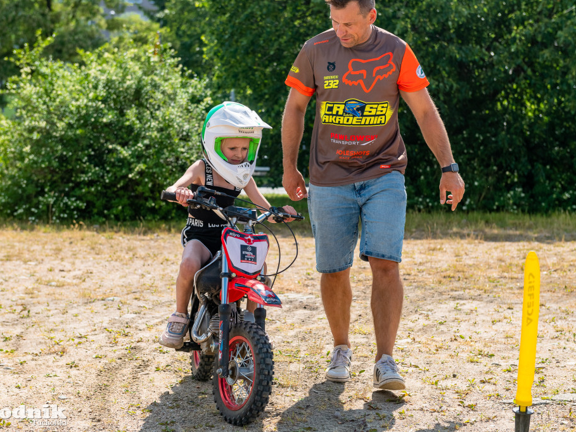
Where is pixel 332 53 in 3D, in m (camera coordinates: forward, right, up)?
(4.18, 0.27, 0.98)

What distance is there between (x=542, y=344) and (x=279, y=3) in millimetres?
9808

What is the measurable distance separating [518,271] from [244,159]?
4.68 meters

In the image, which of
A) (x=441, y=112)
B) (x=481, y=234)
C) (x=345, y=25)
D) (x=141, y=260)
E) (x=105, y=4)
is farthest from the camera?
(x=105, y=4)

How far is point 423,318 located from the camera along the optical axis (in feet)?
19.1

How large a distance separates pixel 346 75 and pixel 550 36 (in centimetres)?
950

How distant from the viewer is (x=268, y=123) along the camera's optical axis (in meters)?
13.2

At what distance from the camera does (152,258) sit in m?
8.76

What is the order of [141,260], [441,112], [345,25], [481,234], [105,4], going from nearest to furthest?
1. [345,25]
2. [141,260]
3. [481,234]
4. [441,112]
5. [105,4]

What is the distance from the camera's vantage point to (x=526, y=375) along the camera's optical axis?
2695 millimetres

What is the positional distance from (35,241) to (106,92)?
10.8ft

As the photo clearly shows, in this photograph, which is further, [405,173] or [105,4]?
[105,4]

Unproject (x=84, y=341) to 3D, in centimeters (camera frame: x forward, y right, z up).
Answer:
(523, -153, -94)

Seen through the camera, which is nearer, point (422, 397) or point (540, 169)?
point (422, 397)

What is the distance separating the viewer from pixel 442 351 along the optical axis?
193 inches

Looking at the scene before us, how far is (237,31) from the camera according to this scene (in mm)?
13291

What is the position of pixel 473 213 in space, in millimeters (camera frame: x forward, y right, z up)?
(12994, 3439, 41)

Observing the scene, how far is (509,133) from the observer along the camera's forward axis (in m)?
13.3

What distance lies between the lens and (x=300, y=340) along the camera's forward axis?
17.2ft

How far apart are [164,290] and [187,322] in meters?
2.94

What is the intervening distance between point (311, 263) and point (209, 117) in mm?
4682

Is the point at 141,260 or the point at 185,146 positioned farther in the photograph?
the point at 185,146

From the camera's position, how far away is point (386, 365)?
156 inches
